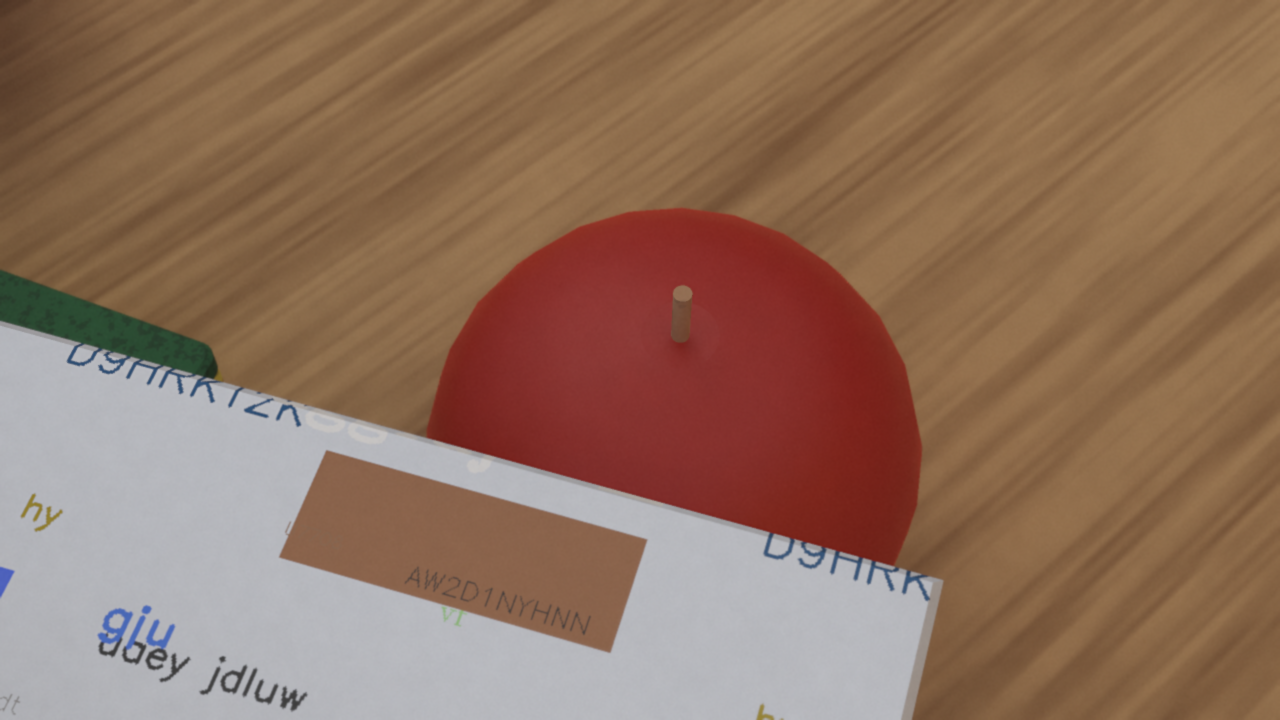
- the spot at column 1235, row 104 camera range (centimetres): 34.6
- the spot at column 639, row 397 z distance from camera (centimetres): 23.4
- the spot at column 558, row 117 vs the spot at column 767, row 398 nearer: spot at column 767, row 398
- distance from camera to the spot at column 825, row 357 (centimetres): 24.1
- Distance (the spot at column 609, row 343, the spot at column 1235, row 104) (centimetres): 17.0
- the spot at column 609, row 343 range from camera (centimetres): 23.8
